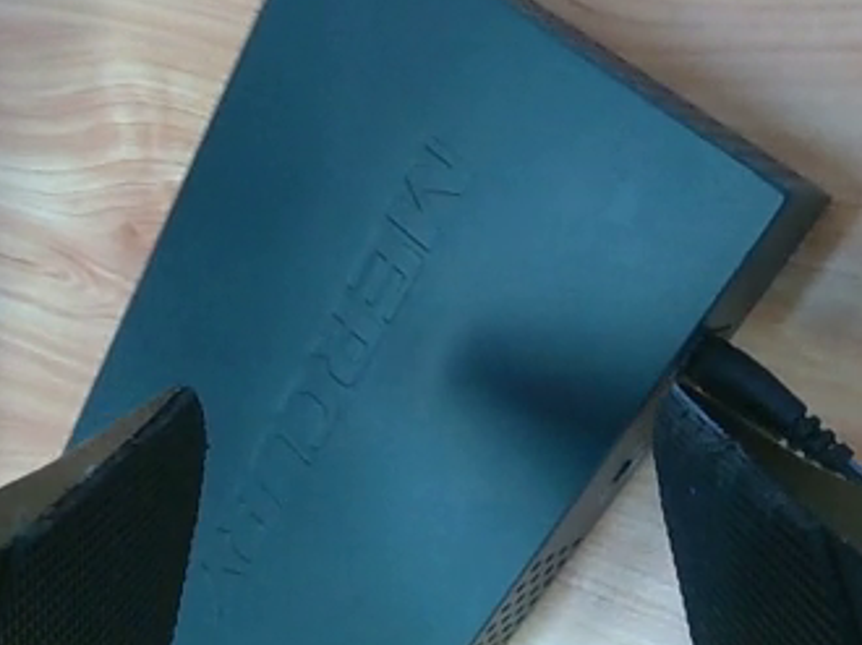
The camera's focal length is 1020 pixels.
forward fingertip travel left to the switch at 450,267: 29 millimetres.
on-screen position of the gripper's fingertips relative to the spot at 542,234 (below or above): Below.
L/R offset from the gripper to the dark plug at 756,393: 48 millimetres right.
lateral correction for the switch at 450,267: 3 millimetres right.
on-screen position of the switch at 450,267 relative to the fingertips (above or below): Above.
